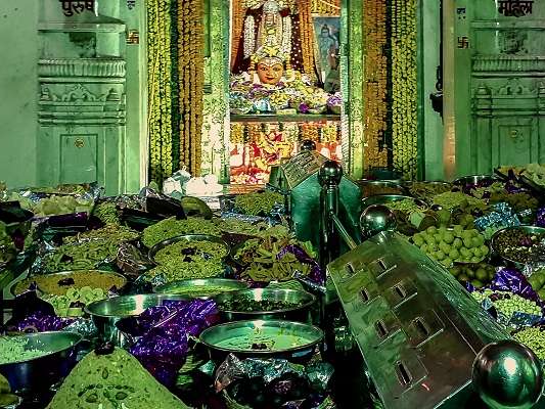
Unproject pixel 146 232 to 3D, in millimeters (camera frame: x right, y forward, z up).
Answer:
(-558, 3567, -125)

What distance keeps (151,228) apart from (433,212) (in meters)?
1.29

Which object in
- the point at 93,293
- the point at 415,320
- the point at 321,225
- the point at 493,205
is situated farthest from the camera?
the point at 493,205

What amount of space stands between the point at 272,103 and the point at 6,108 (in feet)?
7.19

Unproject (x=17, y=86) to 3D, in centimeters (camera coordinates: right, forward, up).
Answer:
(-192, 608, 89)

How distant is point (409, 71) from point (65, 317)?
487cm

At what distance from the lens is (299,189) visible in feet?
11.6

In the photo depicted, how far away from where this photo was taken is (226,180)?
6.55m

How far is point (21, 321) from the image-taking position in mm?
2323

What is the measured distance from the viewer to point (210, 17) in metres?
6.37

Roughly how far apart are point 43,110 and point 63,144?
29cm

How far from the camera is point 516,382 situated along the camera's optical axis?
873 mm

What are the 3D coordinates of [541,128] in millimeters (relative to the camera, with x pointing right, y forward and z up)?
(2175, 6449, 616)

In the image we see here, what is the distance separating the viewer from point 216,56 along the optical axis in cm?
640

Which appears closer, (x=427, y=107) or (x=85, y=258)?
(x=85, y=258)

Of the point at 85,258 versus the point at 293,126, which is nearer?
the point at 85,258

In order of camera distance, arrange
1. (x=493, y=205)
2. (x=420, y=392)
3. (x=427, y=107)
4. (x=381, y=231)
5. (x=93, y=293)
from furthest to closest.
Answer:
(x=427, y=107), (x=493, y=205), (x=93, y=293), (x=381, y=231), (x=420, y=392)

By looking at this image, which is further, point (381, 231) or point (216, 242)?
point (216, 242)

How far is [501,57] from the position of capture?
20.6 ft

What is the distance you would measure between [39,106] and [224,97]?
143 cm

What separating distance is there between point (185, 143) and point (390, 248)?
4.63m

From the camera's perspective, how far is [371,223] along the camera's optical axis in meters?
2.06

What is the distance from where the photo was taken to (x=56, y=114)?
6009 mm
